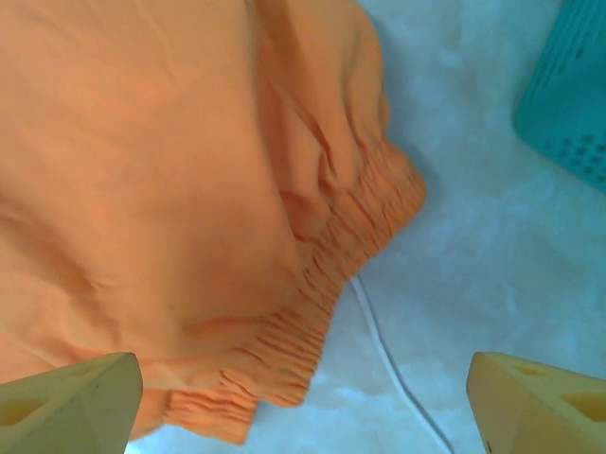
The white drawstring at [383, 356] sits 21 cm from the camera.
The white drawstring at [383, 356] and the elastic waistband at [331, 293] are 6 cm apart.
The distance separating the spot at pixel [1, 273] and the spot at pixel [359, 204] is roughly 15 cm.
The depth of the spot at pixel [359, 204] is 19 cm.
Looking at the elastic waistband at [331, 293] and the spot at pixel [450, 253], the one further back is the spot at pixel [450, 253].
